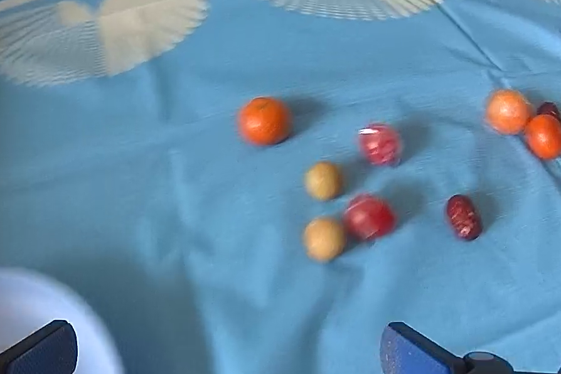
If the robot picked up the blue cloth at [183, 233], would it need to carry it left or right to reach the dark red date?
right
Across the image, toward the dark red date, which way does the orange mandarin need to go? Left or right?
right
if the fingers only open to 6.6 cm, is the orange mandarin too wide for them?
nope
